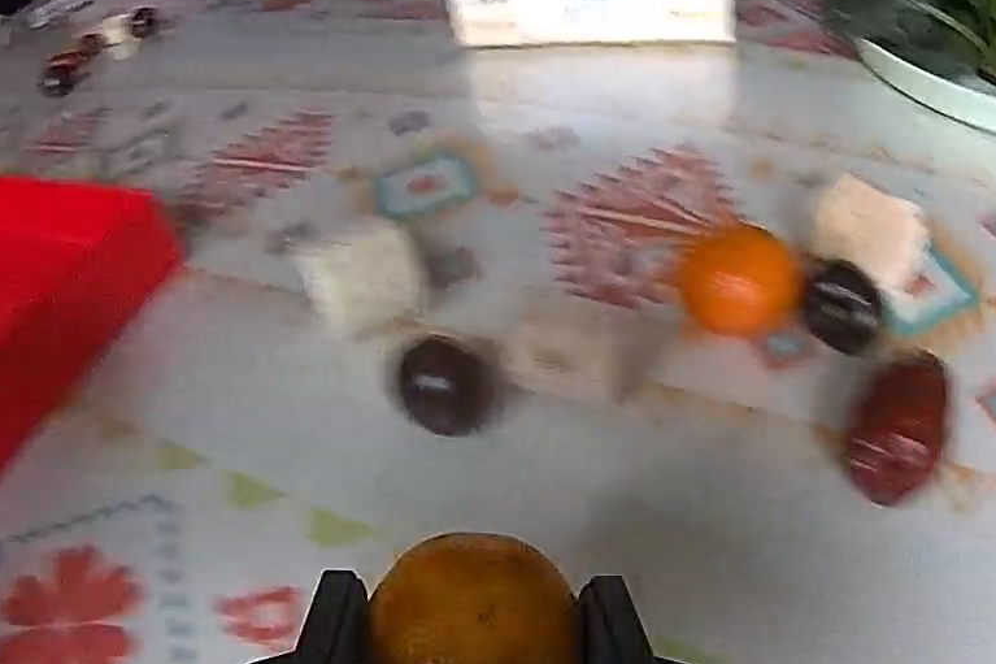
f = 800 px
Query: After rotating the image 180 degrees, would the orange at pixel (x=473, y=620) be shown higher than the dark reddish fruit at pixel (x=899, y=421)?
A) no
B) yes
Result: B)
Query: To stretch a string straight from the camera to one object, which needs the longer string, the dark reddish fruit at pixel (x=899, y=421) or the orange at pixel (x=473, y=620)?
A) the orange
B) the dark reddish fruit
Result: B)
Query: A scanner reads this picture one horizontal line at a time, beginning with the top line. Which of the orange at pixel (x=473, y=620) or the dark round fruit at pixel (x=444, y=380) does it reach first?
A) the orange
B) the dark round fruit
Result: B)
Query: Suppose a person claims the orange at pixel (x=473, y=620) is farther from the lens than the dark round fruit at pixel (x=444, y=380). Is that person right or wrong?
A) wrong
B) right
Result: A)
